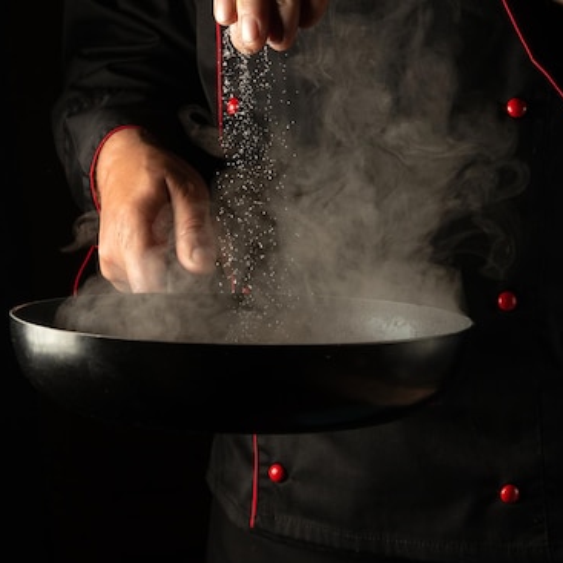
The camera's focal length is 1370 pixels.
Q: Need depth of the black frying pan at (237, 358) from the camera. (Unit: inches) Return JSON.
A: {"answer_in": 31.6}
